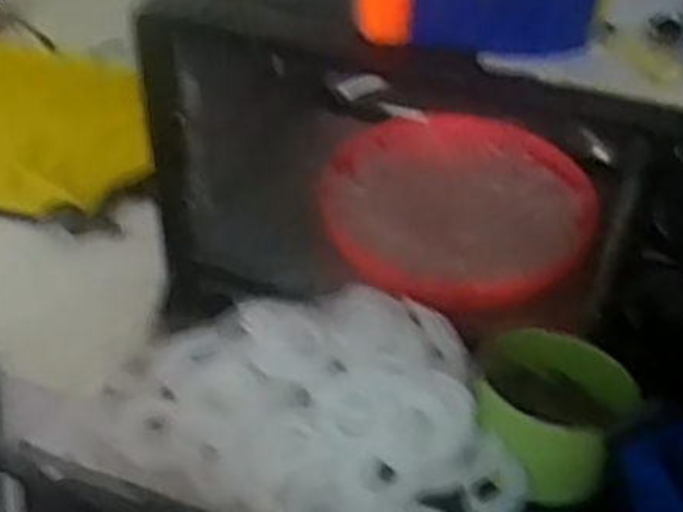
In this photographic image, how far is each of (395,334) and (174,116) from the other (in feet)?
0.789

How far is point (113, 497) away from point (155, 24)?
12.65 inches

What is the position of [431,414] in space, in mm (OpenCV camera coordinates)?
(57, 100, 577)

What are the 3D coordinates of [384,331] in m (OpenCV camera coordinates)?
(0.029, 0.051, 0.618)

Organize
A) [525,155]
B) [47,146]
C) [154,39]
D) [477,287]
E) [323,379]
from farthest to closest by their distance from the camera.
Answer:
[47,146]
[525,155]
[477,287]
[154,39]
[323,379]

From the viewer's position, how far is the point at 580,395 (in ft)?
2.096

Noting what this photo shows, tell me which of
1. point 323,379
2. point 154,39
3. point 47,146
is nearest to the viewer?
point 323,379

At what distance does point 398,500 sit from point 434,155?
1.143 feet

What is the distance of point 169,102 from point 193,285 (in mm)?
158

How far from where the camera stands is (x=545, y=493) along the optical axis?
58.5 centimetres

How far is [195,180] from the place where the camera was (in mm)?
746

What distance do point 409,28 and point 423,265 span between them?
0.214 metres

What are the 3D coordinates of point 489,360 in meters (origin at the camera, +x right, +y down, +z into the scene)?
(0.111, 0.079, 0.685)

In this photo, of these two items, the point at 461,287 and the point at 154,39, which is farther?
the point at 461,287

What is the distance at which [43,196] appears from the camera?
87.4cm

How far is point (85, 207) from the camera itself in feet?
2.790

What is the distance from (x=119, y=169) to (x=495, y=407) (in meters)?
0.496

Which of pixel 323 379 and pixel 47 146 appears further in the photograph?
pixel 47 146

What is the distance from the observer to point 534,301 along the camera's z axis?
0.707m

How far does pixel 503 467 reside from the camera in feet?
1.959

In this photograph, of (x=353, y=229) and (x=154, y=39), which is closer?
(x=154, y=39)

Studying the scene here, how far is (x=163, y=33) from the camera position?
64.5 cm

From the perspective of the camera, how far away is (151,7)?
634 mm
